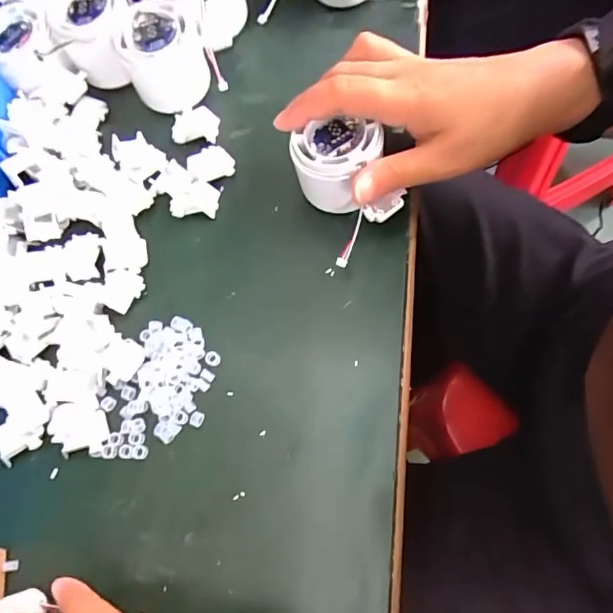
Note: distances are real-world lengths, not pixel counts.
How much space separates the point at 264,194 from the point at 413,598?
1.184 feet

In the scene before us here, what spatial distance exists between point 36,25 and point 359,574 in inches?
17.59

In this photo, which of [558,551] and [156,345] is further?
[558,551]

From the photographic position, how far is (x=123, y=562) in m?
0.287

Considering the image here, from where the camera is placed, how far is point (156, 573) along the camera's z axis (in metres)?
0.280

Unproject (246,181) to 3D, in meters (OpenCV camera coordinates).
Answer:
(-0.044, -0.089, 0.370)

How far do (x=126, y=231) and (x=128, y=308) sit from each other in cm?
5.9

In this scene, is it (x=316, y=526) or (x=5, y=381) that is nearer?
(x=316, y=526)

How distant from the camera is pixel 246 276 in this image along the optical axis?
34.5 cm

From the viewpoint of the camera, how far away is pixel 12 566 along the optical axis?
29.0 cm

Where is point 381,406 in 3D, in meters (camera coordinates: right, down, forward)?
(0.047, 0.064, 0.298)

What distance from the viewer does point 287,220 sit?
1.166ft

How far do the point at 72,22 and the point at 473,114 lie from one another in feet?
0.983

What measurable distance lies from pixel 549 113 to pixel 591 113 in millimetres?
32

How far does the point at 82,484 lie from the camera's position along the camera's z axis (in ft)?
1.010

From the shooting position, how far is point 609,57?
0.267 m

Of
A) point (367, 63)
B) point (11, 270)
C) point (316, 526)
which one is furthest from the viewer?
point (11, 270)

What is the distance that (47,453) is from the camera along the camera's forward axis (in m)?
0.314

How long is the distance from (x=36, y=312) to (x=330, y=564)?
263mm

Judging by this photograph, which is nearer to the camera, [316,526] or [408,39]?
[316,526]

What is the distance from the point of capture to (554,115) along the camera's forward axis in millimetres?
297

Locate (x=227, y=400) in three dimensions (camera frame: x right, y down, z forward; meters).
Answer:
(-0.052, 0.063, 0.312)

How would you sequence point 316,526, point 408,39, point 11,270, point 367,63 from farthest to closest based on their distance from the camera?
1. point 408,39
2. point 11,270
3. point 367,63
4. point 316,526
